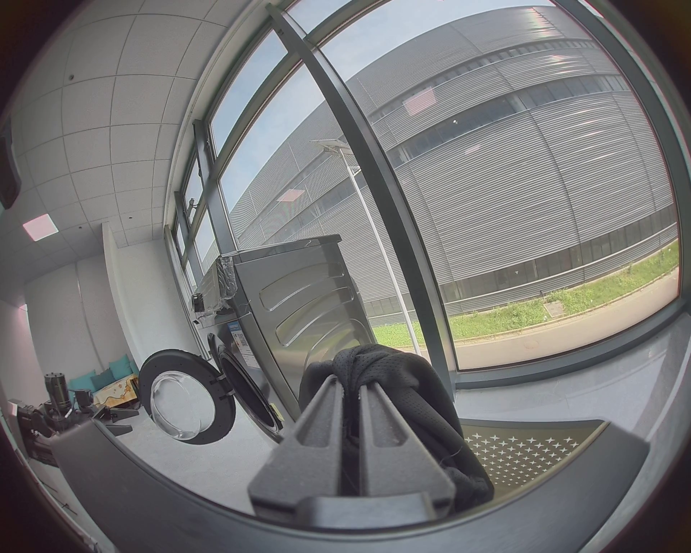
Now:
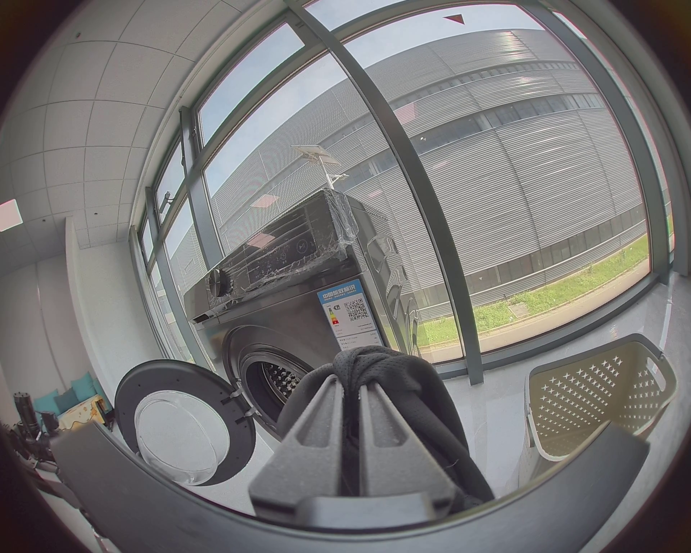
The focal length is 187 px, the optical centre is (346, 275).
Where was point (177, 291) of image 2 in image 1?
hidden
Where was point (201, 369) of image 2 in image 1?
[197, 357]
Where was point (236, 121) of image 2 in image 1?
[239, 134]
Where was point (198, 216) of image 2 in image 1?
[215, 223]
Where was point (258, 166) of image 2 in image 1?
[260, 177]
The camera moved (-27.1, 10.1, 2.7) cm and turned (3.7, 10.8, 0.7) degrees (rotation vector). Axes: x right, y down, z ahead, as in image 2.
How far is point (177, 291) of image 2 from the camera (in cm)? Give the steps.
In image 1: hidden, so can't triangulate
Estimated depth ≈ 194.6 cm
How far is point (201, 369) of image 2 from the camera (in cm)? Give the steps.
In image 1: (197, 357)
Lens distortion: too large to triangulate
Estimated depth ≈ 41.0 cm
